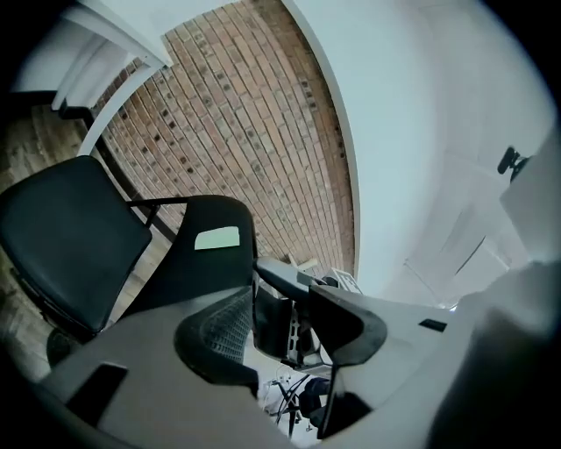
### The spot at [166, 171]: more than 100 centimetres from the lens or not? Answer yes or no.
no

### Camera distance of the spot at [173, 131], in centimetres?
50.6

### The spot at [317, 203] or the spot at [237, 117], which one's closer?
spot at [237, 117]

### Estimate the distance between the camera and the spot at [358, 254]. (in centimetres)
135.5

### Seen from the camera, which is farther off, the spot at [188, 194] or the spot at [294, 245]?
spot at [294, 245]

